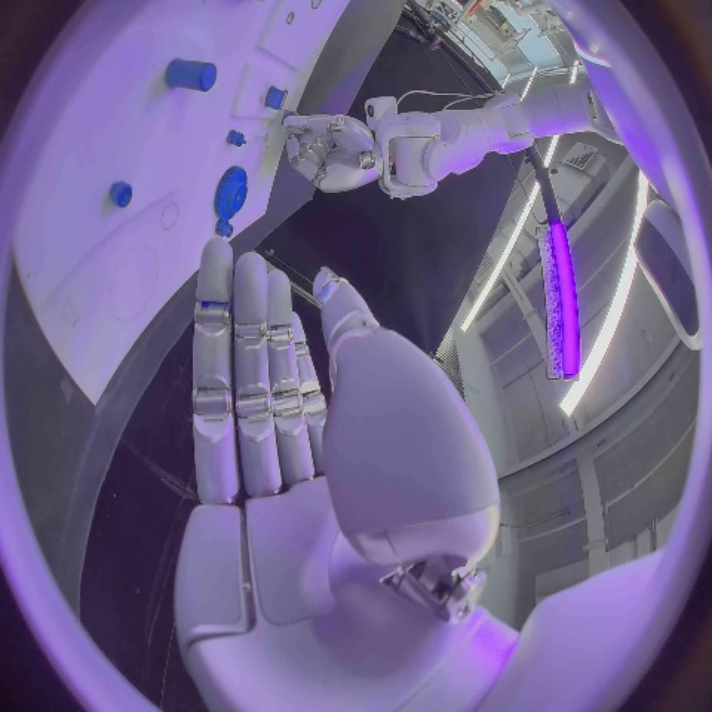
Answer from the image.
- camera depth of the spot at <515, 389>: 215.7 cm
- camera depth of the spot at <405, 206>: 98.3 cm
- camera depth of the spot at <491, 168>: 86.2 cm
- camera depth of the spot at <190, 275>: 21.6 cm
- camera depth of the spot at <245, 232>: 33.1 cm
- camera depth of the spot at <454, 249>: 111.8 cm
